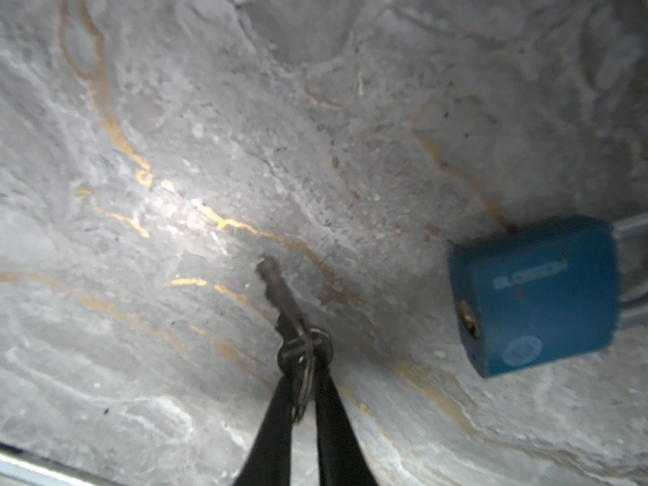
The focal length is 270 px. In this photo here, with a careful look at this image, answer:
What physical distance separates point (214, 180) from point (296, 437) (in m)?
0.09

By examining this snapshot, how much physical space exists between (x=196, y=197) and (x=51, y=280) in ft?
0.18

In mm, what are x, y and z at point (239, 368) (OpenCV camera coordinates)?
(-30, 41, 93)

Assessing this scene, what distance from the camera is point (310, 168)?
0.241 feet

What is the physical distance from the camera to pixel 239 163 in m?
0.07

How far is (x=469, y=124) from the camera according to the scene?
0.237 ft

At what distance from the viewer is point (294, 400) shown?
95mm

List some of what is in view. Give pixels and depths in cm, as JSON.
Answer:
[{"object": "blue padlock", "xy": [532, 295], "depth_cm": 7.3}, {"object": "marble table", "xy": [140, 126], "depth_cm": 6.7}, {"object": "silver key", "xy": [281, 295], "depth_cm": 8.5}]

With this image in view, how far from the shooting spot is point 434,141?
0.07 meters

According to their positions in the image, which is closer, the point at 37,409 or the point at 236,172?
the point at 236,172

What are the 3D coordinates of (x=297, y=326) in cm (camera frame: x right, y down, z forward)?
(-0.9, 2.5, 8.8)

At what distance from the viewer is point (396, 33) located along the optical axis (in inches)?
2.55

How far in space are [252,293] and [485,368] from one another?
70 millimetres

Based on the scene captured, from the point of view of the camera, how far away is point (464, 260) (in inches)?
2.95

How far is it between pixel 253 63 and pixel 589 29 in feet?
0.26

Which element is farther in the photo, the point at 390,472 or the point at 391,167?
the point at 390,472

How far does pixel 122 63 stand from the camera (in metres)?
0.06
